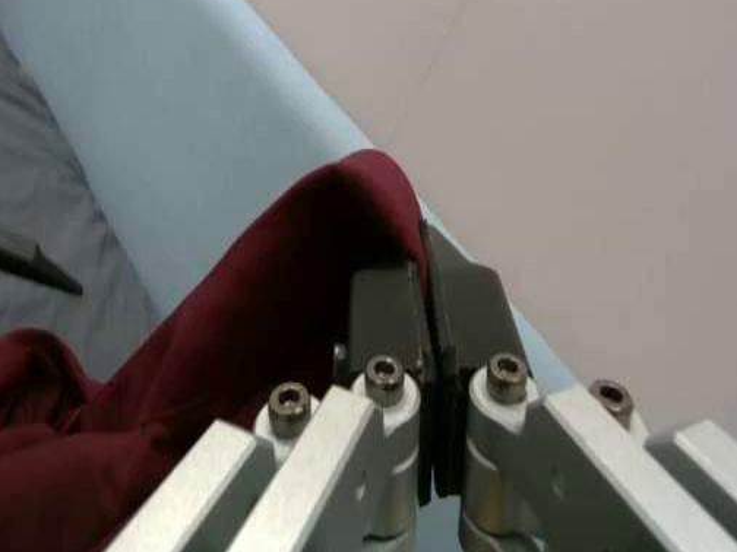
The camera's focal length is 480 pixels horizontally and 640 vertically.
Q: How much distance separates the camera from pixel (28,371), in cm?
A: 45.9
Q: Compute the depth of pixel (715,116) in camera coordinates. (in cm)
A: 61.1
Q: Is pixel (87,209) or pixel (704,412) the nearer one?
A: pixel (704,412)
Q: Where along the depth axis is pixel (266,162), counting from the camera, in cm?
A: 74.5
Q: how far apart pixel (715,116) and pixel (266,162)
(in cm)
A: 62.6
